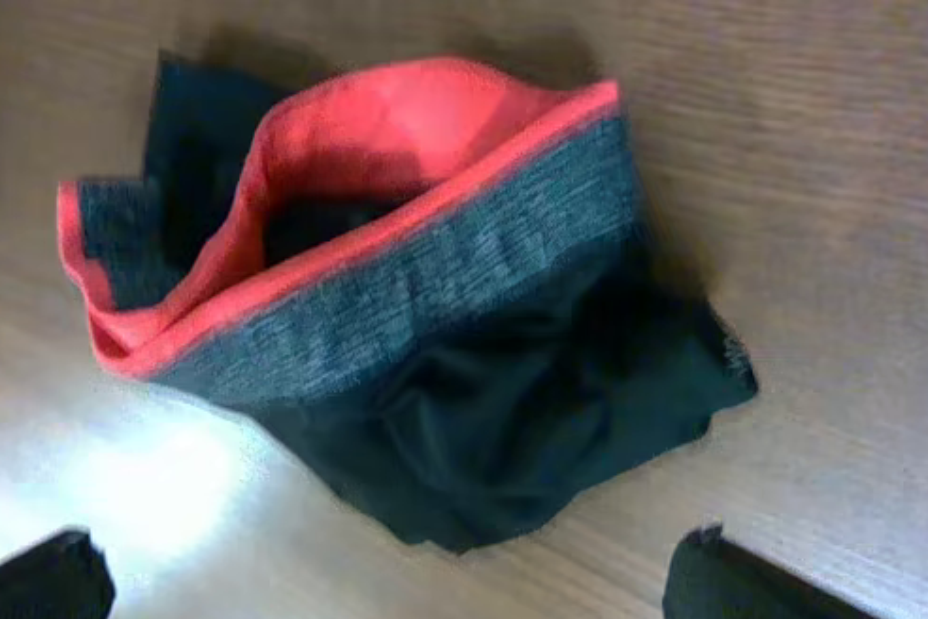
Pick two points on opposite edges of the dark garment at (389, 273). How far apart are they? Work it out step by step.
True span: about 18.7 cm
Edges: (317, 89), (494, 540)
Apparent span = sqrt((494 - 317)^2 + (540 - 89)^2) = 484 px
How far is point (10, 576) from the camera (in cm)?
7.5
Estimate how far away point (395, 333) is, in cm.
20.6
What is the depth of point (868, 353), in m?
0.203
